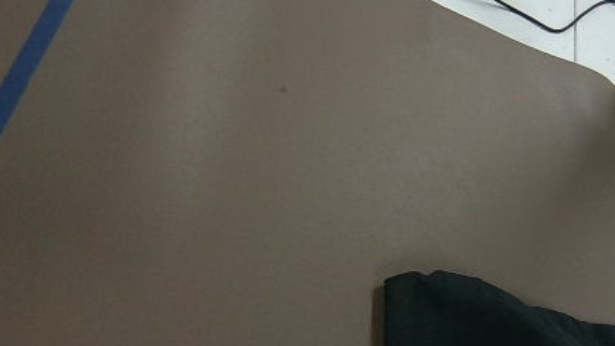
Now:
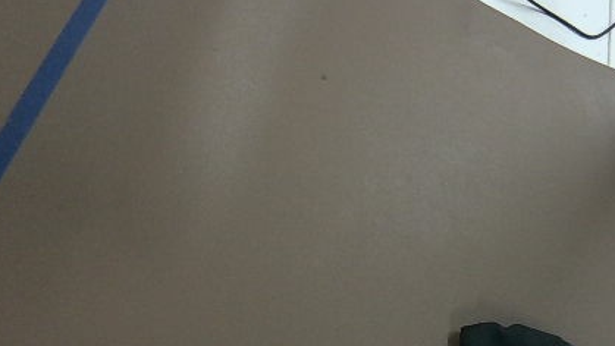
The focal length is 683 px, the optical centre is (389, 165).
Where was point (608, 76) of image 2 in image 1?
[570, 72]
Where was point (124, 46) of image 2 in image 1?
[78, 71]
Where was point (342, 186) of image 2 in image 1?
[306, 197]
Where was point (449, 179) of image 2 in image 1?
[414, 183]
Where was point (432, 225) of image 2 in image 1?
[398, 229]
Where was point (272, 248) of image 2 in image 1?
[237, 263]
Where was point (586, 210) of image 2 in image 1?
[553, 204]
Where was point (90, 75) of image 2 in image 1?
[45, 102]
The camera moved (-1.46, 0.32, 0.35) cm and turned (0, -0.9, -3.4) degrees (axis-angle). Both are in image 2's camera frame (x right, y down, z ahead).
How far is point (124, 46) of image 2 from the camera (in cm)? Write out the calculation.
Same point in image 1: (78, 71)
Lens distortion: small
Without the rotation = (78, 71) rotated by (0, 0.9, 3.4) degrees = (97, 54)
Parallax in x = 97 - 124 = -27 px
Pixels from centre = 97 - 389 = -292 px
Depth = (focal length * move right - pixels from centre * move ahead) / parallax = (683 * (-1.46) - (-292) * 0.35) / (-27) = (-997.18 - (-102.2)) / (-27) = -894.98 / (-27) = 33.1 cm
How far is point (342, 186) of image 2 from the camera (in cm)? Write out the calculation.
Same point in image 1: (306, 197)
Lens distortion: small
Without the rotation = (306, 197) rotated by (0, 0.9, 3.4) degrees = (315, 192)
Parallax in x = 315 - 342 = -27 px
Pixels from centre = 315 - 389 = -74 px
Depth = (focal length * move right - pixels from centre * move ahead) / parallax = (683 * (-1.46) - (-74) * 0.35) / (-27) = (-997.18 - (-25.9)) / (-27) = -971.28 / (-27) = 36.0 cm
